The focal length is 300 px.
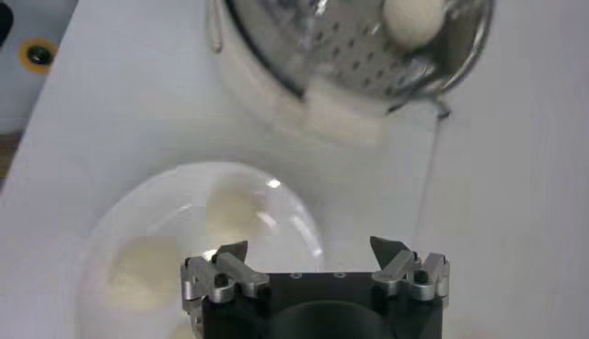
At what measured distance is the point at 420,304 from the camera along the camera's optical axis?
145 mm

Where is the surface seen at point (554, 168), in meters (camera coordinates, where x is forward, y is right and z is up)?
(0.408, 0.351, 0.009)

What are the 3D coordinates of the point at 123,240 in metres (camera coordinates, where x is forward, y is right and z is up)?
(0.361, -0.207, -0.079)

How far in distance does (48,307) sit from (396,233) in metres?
0.50

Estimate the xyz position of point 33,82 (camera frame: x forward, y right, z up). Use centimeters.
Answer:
(75.6, -66.3, 23.3)

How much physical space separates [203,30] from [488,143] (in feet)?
1.57

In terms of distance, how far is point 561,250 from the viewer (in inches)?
14.63

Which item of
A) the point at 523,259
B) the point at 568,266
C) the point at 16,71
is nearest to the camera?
the point at 568,266

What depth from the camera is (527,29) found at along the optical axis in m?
0.50

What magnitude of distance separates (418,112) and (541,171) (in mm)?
218

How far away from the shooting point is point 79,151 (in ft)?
1.17

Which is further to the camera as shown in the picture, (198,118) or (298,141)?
(298,141)

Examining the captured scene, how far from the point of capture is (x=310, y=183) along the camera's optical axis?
474mm

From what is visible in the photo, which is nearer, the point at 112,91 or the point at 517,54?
the point at 112,91

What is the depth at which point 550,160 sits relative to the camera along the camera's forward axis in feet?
1.36

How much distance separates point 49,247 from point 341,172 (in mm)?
397

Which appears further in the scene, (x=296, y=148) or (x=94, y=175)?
(x=296, y=148)

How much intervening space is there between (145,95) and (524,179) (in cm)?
53.7

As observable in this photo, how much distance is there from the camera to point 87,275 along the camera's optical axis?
34.2cm

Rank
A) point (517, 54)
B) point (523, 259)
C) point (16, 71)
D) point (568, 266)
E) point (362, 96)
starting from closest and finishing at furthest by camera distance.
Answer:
point (362, 96) < point (568, 266) < point (523, 259) < point (517, 54) < point (16, 71)

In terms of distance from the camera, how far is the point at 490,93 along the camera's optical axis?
52.8 centimetres

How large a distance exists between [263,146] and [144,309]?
26.2cm

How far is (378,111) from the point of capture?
28.5cm
